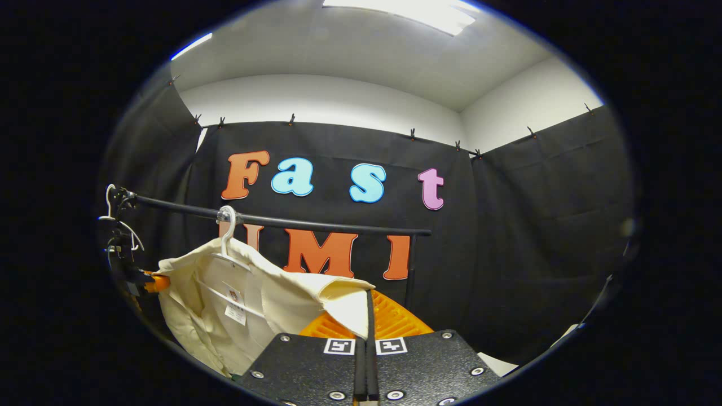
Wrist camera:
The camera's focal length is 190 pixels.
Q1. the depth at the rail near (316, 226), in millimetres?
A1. 324 mm

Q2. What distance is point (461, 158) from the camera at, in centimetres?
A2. 117.1 cm

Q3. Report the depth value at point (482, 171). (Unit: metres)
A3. 1.087 m

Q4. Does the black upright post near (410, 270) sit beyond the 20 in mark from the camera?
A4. no

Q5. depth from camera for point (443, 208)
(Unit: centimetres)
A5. 101.9 cm

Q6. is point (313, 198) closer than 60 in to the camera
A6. yes

